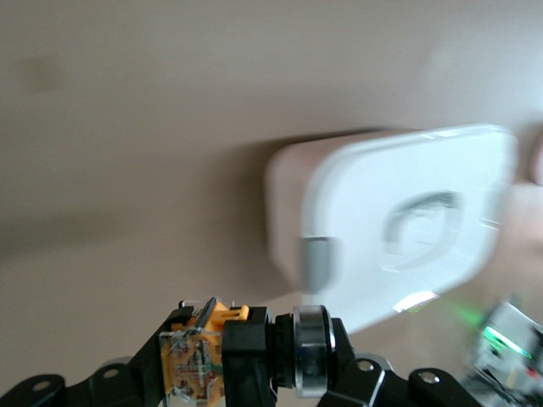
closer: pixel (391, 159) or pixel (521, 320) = pixel (391, 159)
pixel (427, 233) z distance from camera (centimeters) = 41.7
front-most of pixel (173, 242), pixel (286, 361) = pixel (286, 361)
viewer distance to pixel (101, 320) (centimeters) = 40.6
